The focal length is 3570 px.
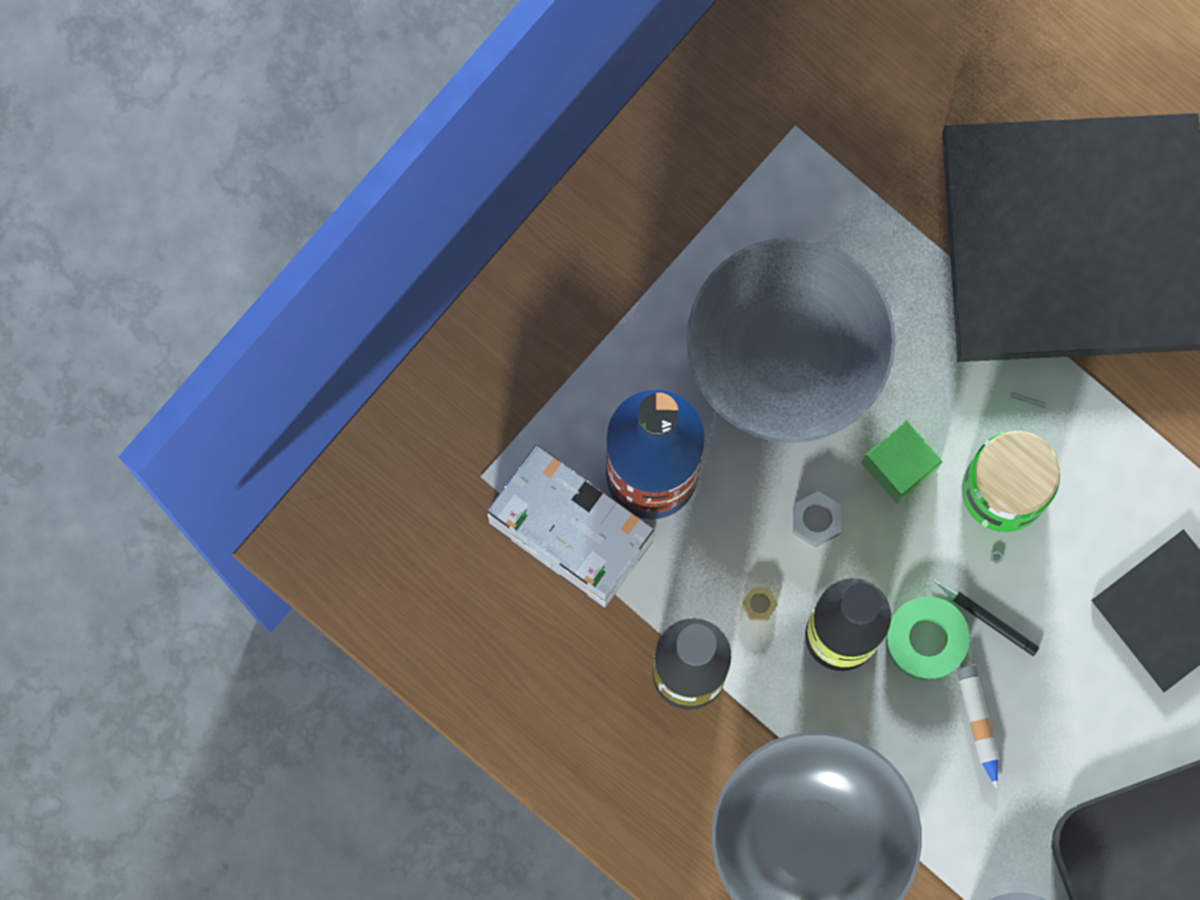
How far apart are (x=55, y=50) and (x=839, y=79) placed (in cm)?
113.2

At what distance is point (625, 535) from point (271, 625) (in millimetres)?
904

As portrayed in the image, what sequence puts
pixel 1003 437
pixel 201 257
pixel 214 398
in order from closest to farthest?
pixel 214 398 → pixel 1003 437 → pixel 201 257

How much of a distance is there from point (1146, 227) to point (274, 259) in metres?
1.146

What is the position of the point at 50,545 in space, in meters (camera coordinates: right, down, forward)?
(-0.575, 0.100, 3.733)

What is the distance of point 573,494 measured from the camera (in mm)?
2869

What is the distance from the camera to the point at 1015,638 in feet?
9.590

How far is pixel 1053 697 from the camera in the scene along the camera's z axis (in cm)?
292.5

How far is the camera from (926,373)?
2968mm

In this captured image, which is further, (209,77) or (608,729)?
(209,77)

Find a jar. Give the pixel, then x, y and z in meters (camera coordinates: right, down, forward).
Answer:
[1011, 481], at (0.329, 0.025, 2.849)

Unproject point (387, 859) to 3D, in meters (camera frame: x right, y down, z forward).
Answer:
(-0.219, 0.422, 3.681)

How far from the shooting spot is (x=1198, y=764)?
290.5cm

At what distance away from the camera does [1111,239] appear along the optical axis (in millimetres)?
2958

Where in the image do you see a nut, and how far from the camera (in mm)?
(818, 502), 2930 mm

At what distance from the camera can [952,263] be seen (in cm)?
296.7

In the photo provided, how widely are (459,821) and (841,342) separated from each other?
930 millimetres

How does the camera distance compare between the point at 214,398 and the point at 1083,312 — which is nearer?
the point at 214,398

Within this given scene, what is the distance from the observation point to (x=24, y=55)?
12.521 ft
